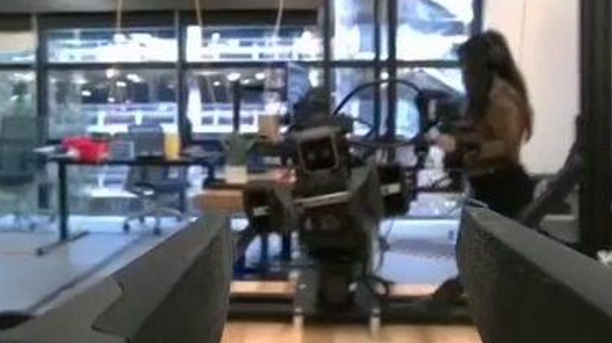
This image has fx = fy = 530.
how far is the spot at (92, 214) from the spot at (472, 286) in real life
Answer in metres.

5.56 m.

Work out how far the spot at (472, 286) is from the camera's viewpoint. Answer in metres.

0.10 m.

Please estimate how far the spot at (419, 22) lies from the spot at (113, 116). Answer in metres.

2.98 m.

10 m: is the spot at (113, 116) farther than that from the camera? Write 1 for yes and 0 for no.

0

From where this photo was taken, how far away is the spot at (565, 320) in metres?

0.07 m.

